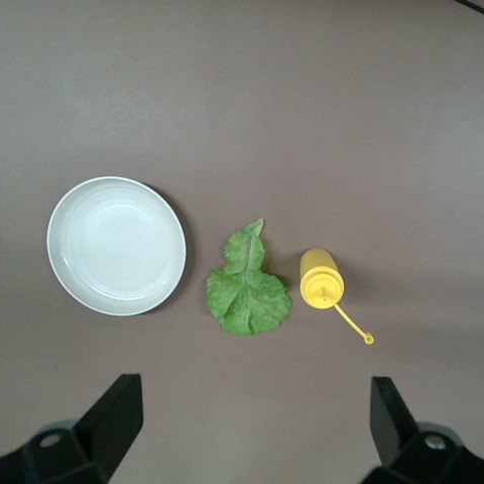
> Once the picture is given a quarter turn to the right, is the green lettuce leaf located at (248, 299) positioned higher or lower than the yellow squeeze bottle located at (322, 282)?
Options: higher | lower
higher
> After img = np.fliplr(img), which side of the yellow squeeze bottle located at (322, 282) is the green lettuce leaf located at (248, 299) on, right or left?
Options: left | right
right
